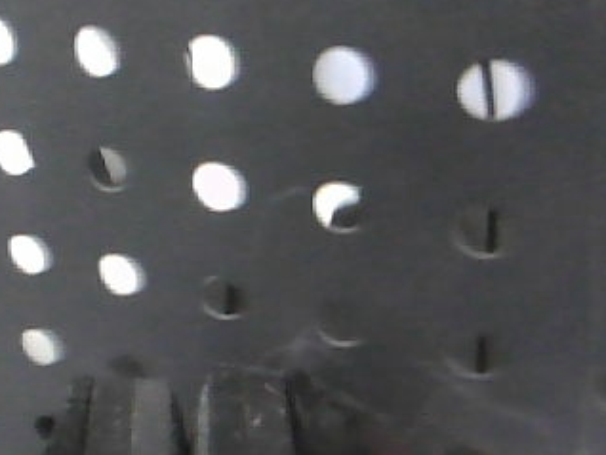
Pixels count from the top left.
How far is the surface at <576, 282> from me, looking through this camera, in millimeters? about 120 millimeters
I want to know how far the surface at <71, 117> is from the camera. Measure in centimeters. about 13.3 centimeters
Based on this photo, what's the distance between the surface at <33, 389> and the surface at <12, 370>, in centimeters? about 0.5 centimeters
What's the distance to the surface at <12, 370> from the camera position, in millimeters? about 157 millimeters
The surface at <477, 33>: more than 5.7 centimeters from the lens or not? yes
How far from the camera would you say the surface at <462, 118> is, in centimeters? about 11.6 centimeters
